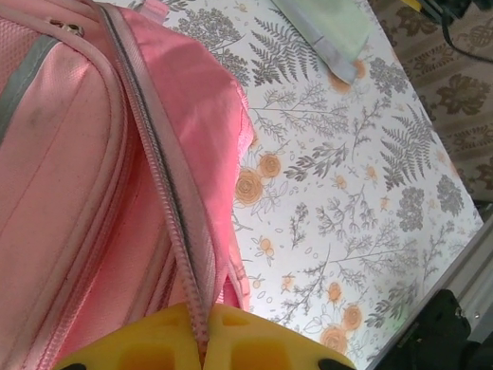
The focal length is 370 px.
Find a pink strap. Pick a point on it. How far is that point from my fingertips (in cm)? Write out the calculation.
Where the fingertips would meet: at (201, 320), depth ≈ 9.4 cm
Pink strap: at (152, 9), depth ≈ 38.9 cm
Forward = object depth - fingertip depth = 38.9 - 9.4 = 29.5 cm
Right of the fingertips ≈ -4.7 cm
Down from the fingertips ≈ -22.1 cm
Distance = √(forward² + right² + down²) = √(29.5² + (-4.7)² + (-22.1)²) = 37.2 cm
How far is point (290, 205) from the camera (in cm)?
41.7
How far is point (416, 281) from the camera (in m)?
0.48
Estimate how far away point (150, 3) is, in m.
0.39
